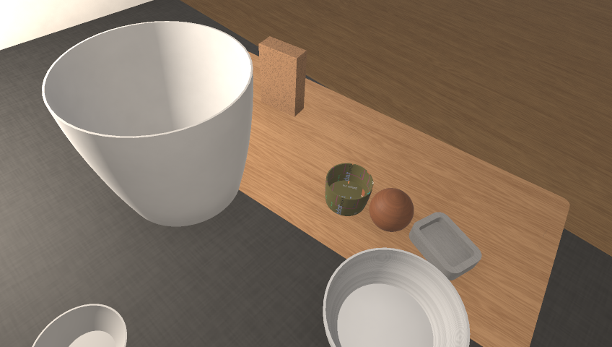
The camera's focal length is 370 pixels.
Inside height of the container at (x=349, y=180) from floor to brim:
3.4 cm
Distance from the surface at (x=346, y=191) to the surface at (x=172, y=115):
27.8 cm
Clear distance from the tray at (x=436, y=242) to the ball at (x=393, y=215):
0.6 cm
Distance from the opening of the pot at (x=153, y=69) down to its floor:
17.6 cm
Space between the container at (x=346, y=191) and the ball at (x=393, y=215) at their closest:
0.5 cm
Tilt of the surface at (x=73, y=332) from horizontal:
54 degrees
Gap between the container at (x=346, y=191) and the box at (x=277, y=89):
15.6 cm
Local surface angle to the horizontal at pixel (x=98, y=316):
57 degrees
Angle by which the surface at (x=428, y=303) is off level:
60 degrees
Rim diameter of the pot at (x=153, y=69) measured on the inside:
20.5 cm
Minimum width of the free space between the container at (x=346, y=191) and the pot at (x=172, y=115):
10.8 cm
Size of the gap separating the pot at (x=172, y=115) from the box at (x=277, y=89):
10.6 cm
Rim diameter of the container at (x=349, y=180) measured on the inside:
6.0 cm
